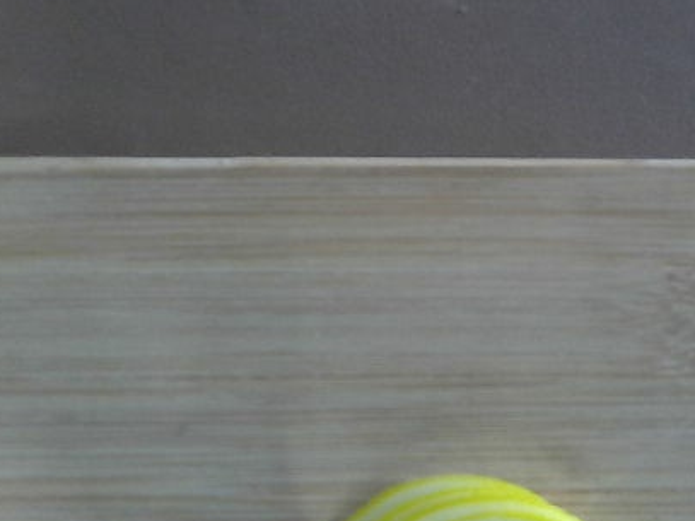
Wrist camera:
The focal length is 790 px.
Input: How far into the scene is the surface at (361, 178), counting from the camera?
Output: 6 inches
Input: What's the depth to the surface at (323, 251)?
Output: 6 inches
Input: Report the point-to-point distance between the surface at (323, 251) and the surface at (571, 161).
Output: 2 inches
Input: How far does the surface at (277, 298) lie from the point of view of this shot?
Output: 6 inches
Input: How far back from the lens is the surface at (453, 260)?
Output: 6 inches
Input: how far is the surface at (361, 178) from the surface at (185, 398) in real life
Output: 2 inches
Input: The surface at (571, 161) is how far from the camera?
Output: 6 inches
